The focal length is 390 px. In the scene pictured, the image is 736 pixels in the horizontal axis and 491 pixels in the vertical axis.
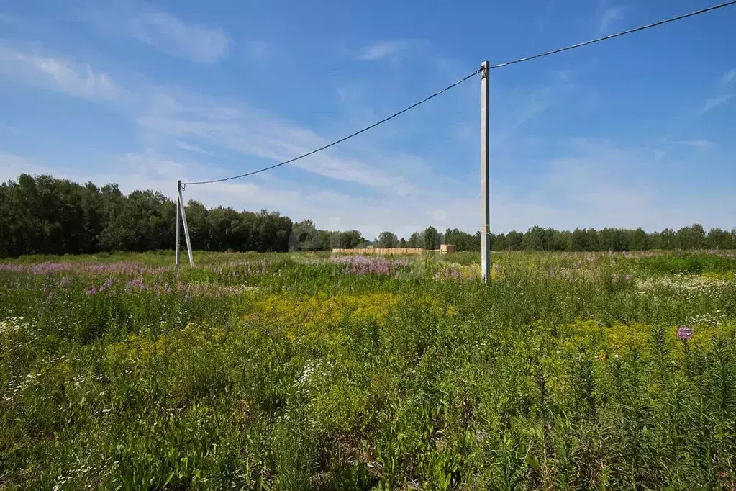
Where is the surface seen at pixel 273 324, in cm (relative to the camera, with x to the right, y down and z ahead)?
(-156, 130, 649)

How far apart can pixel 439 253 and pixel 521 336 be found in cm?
1454

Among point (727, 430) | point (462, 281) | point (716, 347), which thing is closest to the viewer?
point (727, 430)

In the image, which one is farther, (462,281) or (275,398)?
(462,281)

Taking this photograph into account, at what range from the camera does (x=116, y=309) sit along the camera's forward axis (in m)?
7.65

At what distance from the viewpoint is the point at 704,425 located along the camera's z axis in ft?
7.19

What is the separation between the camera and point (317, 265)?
13156mm

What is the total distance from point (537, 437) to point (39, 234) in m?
48.0

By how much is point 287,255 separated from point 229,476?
16.7m

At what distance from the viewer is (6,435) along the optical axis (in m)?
3.41

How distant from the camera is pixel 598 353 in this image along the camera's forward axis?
3.99 meters

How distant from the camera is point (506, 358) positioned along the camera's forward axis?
13.0 ft

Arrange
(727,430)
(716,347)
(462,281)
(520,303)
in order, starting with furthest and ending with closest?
(462,281) → (520,303) → (716,347) → (727,430)

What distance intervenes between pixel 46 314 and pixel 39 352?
1942mm

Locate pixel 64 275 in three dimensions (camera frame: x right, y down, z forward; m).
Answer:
(-9.97, 0.98, 12.94)

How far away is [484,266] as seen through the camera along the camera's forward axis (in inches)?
319

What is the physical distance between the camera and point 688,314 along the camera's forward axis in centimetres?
586

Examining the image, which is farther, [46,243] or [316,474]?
[46,243]

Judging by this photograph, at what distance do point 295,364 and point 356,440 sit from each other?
1.65 metres

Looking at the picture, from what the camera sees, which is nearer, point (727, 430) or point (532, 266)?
point (727, 430)

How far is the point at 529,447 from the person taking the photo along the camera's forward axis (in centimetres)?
241

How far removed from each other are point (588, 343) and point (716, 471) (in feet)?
7.61

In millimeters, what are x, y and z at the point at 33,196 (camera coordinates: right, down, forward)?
(-32630, -4737, 38438)
